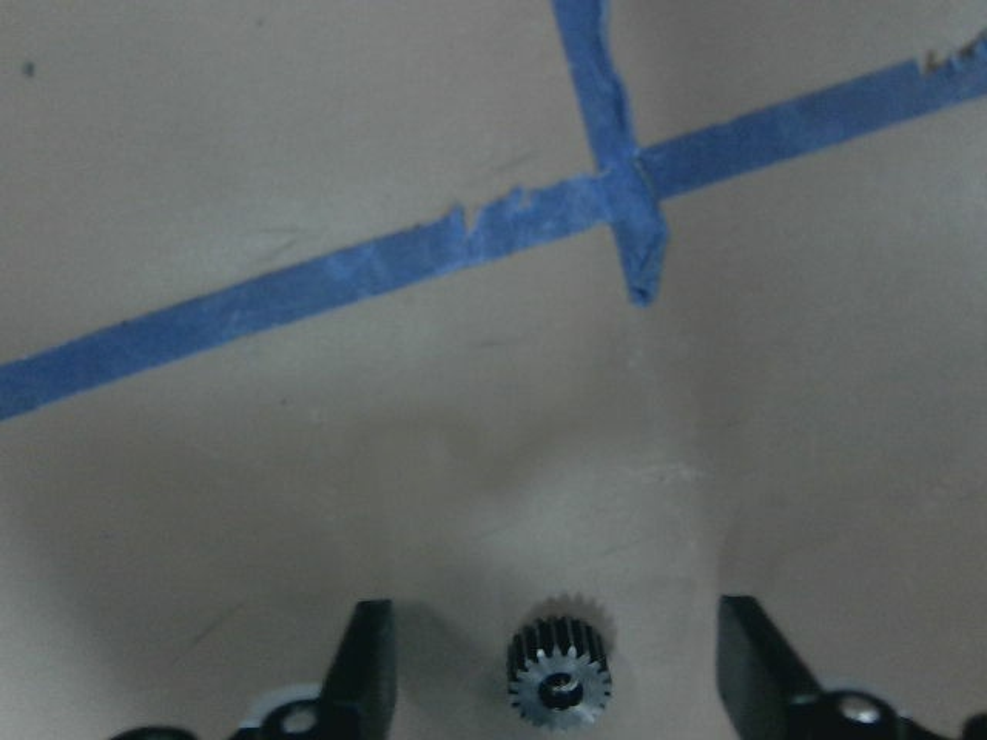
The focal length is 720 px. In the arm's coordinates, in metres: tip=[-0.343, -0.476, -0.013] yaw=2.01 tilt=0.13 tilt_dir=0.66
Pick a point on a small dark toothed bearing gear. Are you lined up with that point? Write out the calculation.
Small dark toothed bearing gear: at (557, 659)
Spot straight below the gripper: (553, 629)
Offset right in the picture ≈ 0.000 m
Offset up in the picture ≈ 0.000 m
Picture right, in the arm's axes = (cos(yaw), sin(yaw)) = (cos(2.01), sin(2.01)) = (-0.425, 0.905)
Picture up, in the arm's axes = (-sin(yaw), cos(yaw)) = (-0.905, -0.425)
Move = offset right × picture right + offset up × picture up = 0.000 × (-0.425, 0.905) + 0.000 × (-0.905, -0.425) = (0.000, 0.000) m
Goal = tip + move = (-0.343, -0.476) + (0.000, 0.000) = (-0.343, -0.476) m
Length of the move = √(0.000² + 0.000²) = 0.000 m
Lined up (within 0.02 m)? 0.000 < 0.02, so yes
